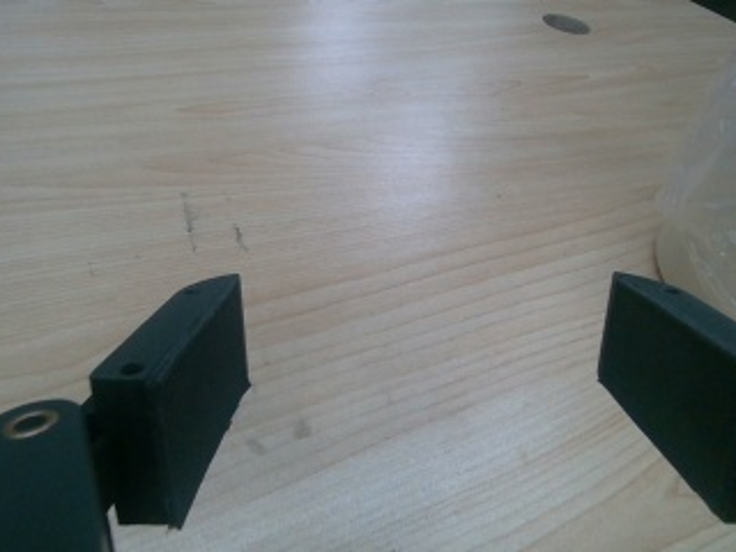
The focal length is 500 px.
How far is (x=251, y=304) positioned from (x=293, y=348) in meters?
0.029

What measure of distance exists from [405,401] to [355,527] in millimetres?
49

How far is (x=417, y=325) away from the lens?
0.712ft

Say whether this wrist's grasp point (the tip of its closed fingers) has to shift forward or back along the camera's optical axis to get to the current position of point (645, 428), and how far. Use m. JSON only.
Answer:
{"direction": "back", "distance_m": 0.025}

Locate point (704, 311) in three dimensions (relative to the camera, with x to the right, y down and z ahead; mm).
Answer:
(56, 6, 81)

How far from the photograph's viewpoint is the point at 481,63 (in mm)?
407

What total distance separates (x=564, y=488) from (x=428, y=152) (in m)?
0.203

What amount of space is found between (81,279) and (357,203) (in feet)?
0.441

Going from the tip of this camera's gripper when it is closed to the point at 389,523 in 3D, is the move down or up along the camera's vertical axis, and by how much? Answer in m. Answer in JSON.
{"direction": "down", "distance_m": 0.073}

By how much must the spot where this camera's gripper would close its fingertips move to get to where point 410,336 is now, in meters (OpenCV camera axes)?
(0.007, 0.018, 0.099)

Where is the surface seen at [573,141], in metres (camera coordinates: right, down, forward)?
(0.141, -0.092, 0.340)

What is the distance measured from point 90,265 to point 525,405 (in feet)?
0.630

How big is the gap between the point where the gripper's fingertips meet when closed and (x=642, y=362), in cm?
4.7

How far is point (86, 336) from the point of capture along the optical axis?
0.636 ft

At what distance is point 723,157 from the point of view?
203 millimetres

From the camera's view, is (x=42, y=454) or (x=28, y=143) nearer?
(x=42, y=454)

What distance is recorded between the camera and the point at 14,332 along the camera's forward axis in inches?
7.52

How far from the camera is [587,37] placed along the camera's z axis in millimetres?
479

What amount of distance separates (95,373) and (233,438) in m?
0.117

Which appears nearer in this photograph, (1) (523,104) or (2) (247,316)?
(2) (247,316)

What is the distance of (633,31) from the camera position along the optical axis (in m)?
0.510

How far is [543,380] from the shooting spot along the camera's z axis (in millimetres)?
205

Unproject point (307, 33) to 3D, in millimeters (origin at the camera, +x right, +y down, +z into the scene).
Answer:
(-49, -196, 403)

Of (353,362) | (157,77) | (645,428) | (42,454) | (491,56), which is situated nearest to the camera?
(42,454)

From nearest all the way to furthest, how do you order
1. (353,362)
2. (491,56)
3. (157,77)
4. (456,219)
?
(353,362), (456,219), (157,77), (491,56)

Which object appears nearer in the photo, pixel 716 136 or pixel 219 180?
pixel 716 136

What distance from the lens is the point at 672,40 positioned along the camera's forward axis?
19.95 inches
